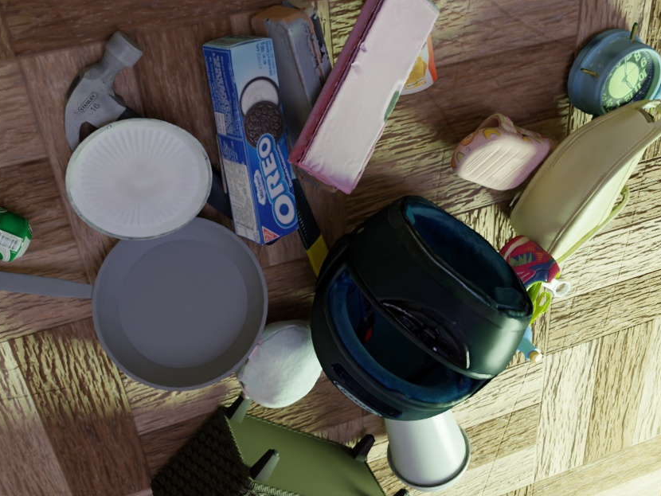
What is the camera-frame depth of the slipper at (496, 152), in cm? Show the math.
Edges: (464, 137), (532, 172)
Real span across the view: about 9.8 cm
Span in pixels = sqrt((532 - 464)^2 + (172 - 137)^2) = 76 px
Focal length: about 730 px
Depth = focal length * real span / span in pixels = 730 * 9.8 / 76 = 94.1 cm
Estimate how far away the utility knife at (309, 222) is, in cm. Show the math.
Edges: (292, 181), (323, 262)
Real span across the view: about 11.0 cm
Span in pixels = sqrt((323 - 292)^2 + (262 - 181)^2) = 87 px
Depth = focal length * real span / span in pixels = 730 * 11.0 / 87 = 92.3 cm
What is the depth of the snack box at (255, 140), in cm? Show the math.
Edges: (234, 36), (267, 244)
Real span across the view: about 23.3 cm
Span in pixels = sqrt((267 - 234)^2 + (244 - 36)^2) = 211 px
Depth = focal length * real span / span in pixels = 730 * 23.3 / 211 = 80.6 cm
